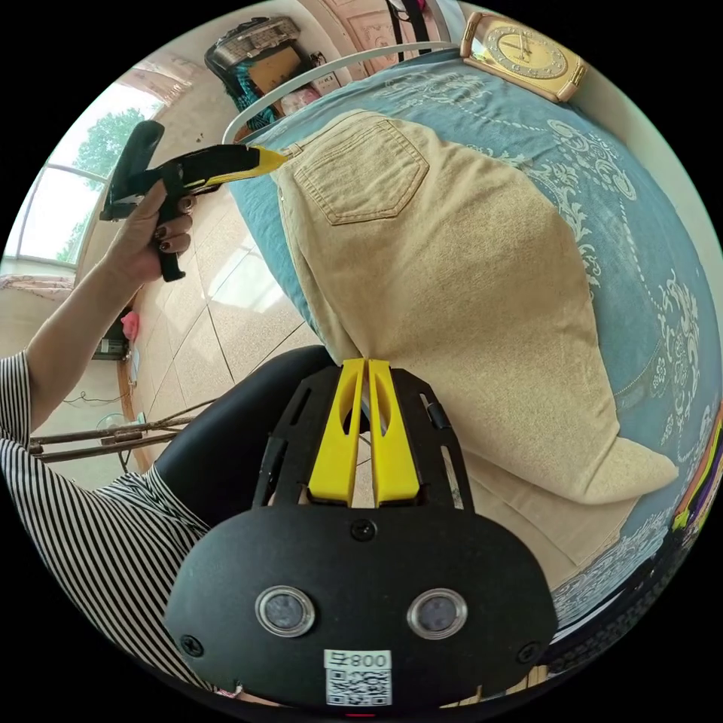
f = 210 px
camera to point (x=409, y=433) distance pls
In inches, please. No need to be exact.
3 inches
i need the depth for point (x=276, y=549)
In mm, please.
38 millimeters
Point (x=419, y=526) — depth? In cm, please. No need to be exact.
4 centimeters
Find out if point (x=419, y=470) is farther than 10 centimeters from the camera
nope
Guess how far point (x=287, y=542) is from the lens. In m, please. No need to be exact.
0.04 meters
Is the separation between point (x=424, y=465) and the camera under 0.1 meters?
yep
